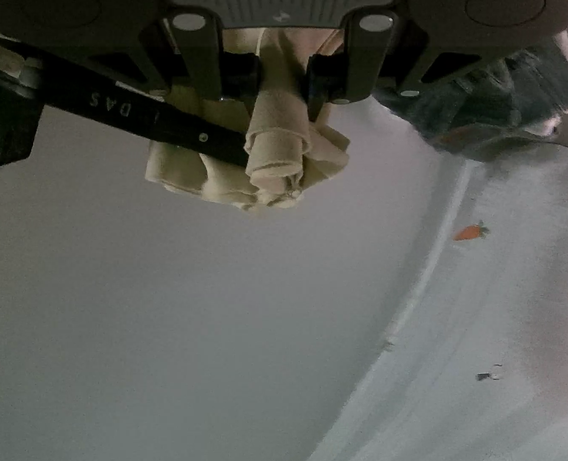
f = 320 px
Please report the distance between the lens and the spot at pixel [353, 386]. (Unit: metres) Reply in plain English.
Looking through the camera, the spot at pixel [353, 386] is about 0.560 meters away.

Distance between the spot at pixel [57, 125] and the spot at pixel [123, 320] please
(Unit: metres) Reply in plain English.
The estimated distance from the spot at pixel [123, 320] to the spot at pixel [57, 125] is 0.235 meters.

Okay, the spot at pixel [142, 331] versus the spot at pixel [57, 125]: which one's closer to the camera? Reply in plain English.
Of the spot at pixel [142, 331] and the spot at pixel [57, 125], nearest the camera position is the spot at pixel [57, 125].

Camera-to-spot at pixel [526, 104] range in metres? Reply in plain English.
The camera is separated from the spot at pixel [526, 104] by 0.252 meters.

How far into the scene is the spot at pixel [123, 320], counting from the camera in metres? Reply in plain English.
The range from the camera to the spot at pixel [123, 320] is 0.337 meters.

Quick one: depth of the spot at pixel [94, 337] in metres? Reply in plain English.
In camera coordinates, the spot at pixel [94, 337] has a depth of 0.321 meters.

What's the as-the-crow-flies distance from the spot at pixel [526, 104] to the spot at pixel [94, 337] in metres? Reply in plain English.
The 3D distance between the spot at pixel [526, 104] and the spot at pixel [94, 337] comes to 0.569 meters.

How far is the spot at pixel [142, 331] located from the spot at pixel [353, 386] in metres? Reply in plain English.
The distance from the spot at pixel [142, 331] to the spot at pixel [353, 386] is 0.413 meters.

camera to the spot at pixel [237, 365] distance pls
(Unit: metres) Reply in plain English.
In camera coordinates, the spot at pixel [237, 365] has a depth of 0.427 meters.

